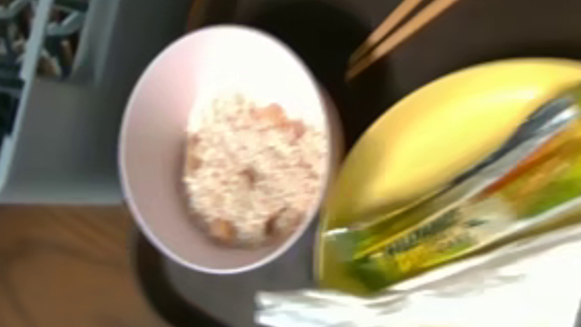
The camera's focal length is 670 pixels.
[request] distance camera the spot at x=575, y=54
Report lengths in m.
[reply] 0.297
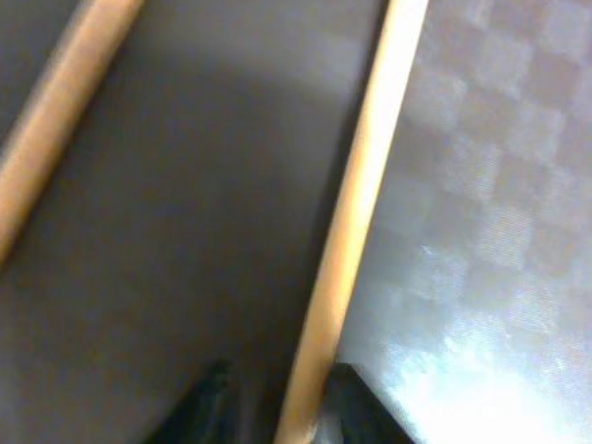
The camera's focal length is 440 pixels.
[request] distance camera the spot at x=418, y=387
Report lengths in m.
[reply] 0.099
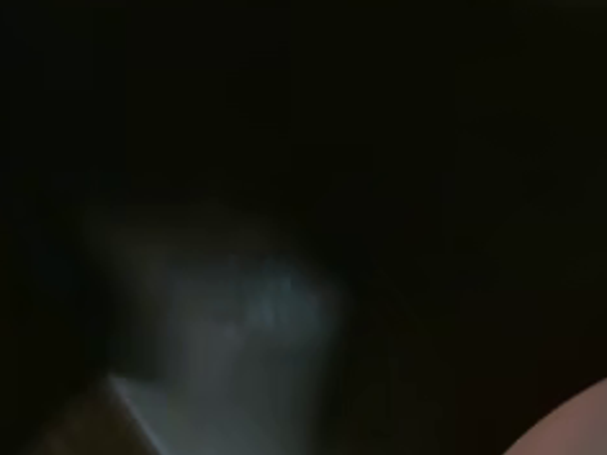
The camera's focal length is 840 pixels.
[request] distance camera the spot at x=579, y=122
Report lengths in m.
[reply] 0.101
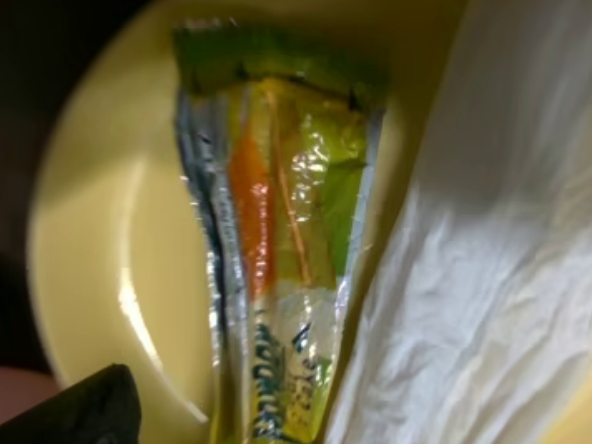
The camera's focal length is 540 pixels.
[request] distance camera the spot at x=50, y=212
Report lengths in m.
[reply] 0.142
